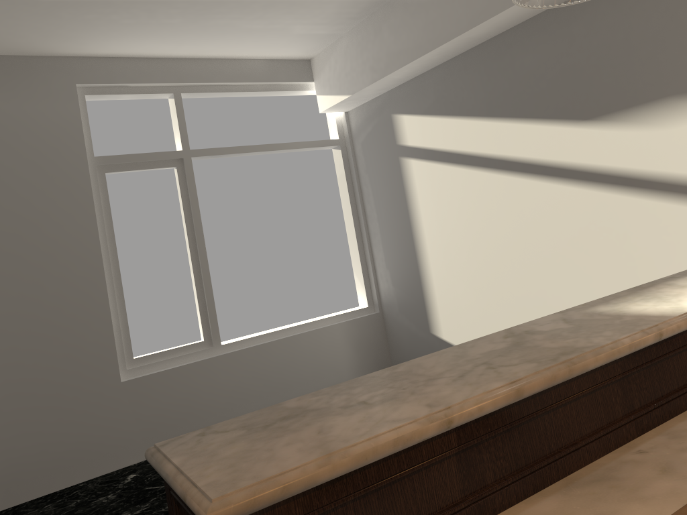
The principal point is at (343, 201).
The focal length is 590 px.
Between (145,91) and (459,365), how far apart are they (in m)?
4.19

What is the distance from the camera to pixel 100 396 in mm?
4174

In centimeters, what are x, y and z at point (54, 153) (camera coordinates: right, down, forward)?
(-206, -34, 423)

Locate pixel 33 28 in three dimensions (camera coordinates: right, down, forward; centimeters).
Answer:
(-199, -111, 379)

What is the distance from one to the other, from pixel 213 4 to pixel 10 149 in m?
1.73

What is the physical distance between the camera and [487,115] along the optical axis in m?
4.09

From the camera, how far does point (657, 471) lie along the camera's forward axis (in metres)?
0.96

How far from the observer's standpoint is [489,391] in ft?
3.04

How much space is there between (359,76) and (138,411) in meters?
3.06

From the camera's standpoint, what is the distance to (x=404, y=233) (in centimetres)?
507

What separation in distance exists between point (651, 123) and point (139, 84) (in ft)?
11.8

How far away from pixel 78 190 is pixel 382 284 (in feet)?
8.85

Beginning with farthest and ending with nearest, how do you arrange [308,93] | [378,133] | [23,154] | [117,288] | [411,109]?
[308,93], [378,133], [411,109], [117,288], [23,154]

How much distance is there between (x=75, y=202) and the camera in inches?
168

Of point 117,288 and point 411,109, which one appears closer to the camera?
point 117,288

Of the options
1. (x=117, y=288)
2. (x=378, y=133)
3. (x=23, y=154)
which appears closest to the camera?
(x=23, y=154)

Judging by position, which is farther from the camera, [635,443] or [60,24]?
[60,24]

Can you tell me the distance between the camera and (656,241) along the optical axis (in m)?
3.16

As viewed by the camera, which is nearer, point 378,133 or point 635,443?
point 635,443

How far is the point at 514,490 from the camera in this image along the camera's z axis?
931 millimetres

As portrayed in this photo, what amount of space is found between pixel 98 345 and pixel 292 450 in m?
3.85

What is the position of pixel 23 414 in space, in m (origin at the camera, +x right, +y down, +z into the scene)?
(-2.11, 1.41, 3.91)

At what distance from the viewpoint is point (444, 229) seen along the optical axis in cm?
462
